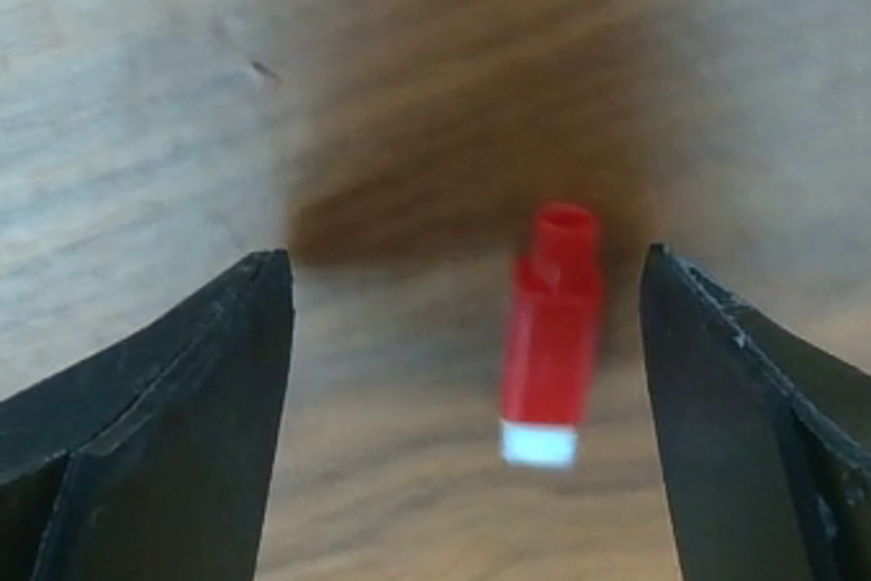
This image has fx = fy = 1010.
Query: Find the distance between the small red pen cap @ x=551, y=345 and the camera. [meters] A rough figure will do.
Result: Depth: 0.15 m.
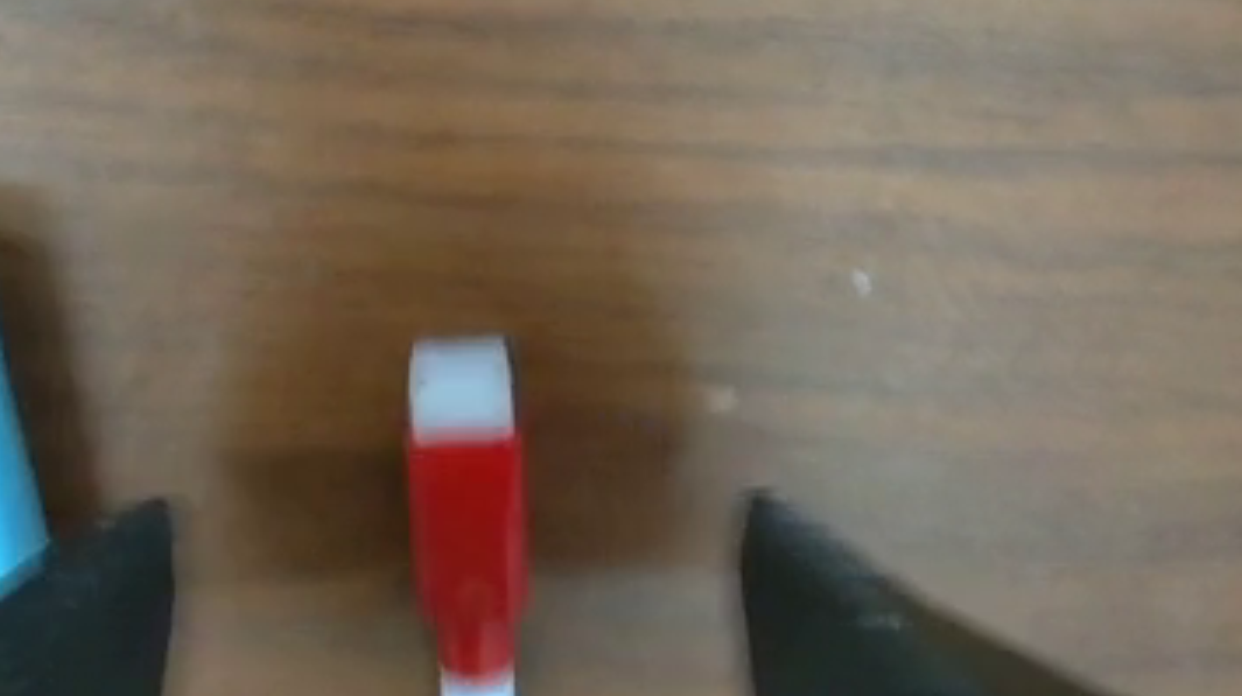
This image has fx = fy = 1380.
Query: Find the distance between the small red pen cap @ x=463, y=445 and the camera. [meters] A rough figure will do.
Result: Depth: 0.15 m.
